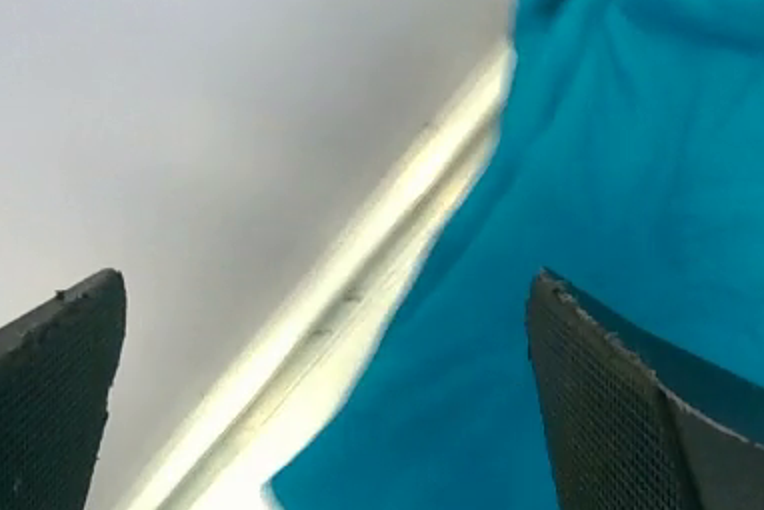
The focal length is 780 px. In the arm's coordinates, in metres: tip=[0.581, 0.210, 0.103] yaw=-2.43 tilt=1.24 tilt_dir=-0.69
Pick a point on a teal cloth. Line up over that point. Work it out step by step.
Teal cloth: at (741, 153)
Where the gripper would land: (458, 384)
Offset right in the picture ≈ 0.082 m
Offset up in the picture ≈ 0.056 m
Picture right, in the arm's axes = (cos(yaw), sin(yaw)) = (cos(-2.43), sin(-2.43)) = (-0.757, -0.653)
Picture up, in the arm's axes = (-sin(yaw), cos(yaw)) = (0.653, -0.757)
Move = offset right × picture right + offset up × picture up = 0.082 × (-0.757, -0.653) + 0.056 × (0.653, -0.757) = (-0.026, -0.096) m
Target = tip + move = (0.581, 0.210) + (-0.026, -0.096) = (0.555, 0.114) m
Length of the move = √((-0.026)² + (-0.096)²) = 0.099 m
Lined up before the move (within 0.02 m)? 0.099 ≥ 0.02, so no
